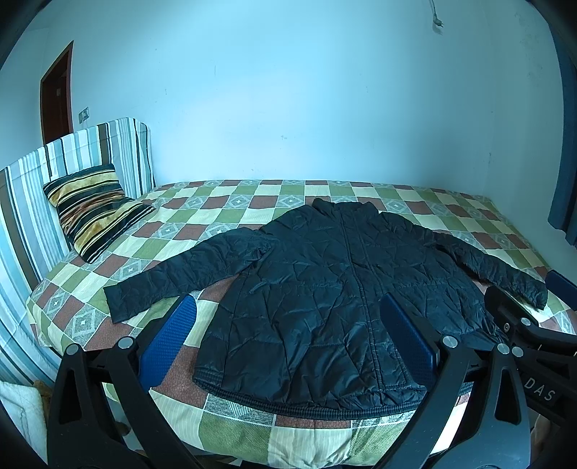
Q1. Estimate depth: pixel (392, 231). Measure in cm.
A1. approx. 59.8 cm

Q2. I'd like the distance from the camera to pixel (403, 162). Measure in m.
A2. approx. 0.907 m

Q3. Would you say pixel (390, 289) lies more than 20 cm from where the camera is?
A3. yes

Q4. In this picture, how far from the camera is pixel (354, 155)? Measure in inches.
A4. approx. 36.9 in

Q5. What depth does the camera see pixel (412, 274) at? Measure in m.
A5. approx. 0.432 m

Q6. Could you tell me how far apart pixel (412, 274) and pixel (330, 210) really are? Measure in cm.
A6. approx. 33.4 cm

